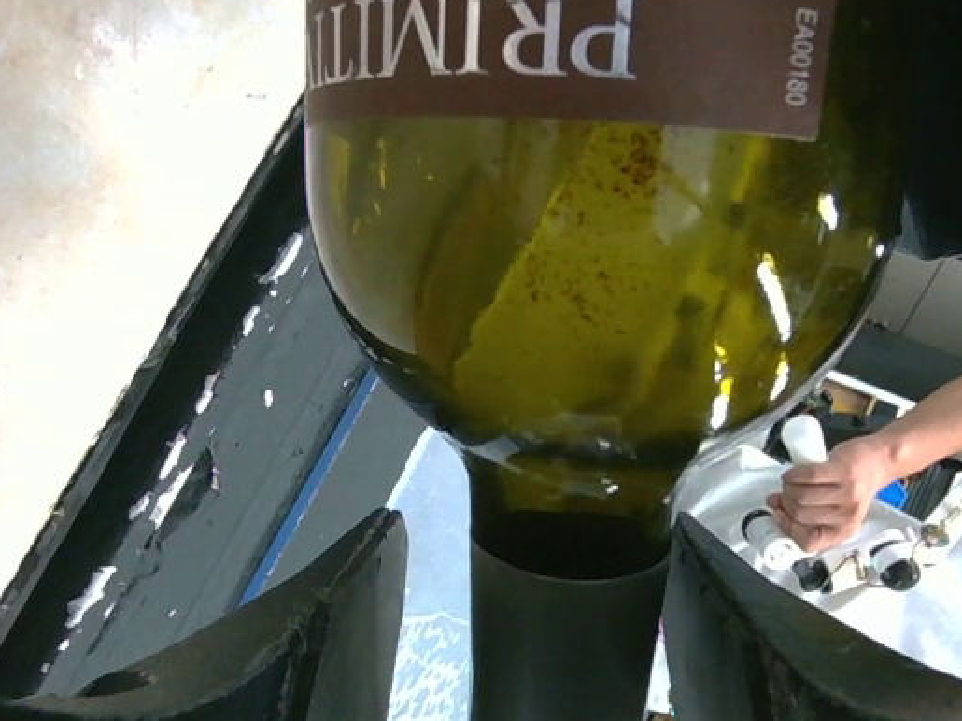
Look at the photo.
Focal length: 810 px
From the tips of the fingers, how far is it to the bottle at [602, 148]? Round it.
About 9 centimetres.

